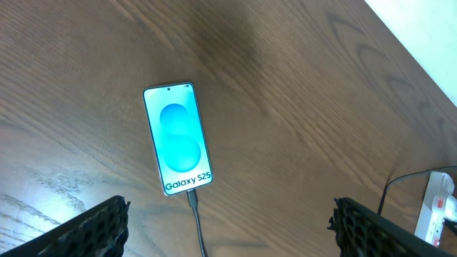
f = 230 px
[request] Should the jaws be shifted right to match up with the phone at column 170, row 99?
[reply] nope
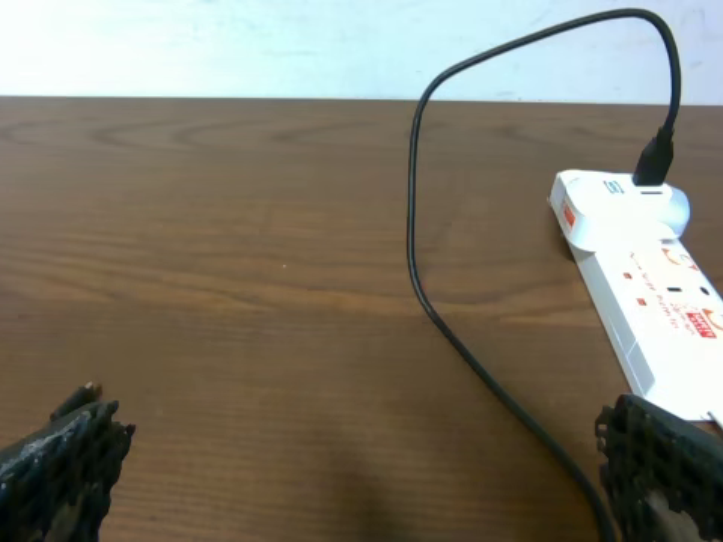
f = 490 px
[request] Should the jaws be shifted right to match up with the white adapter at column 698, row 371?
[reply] yep
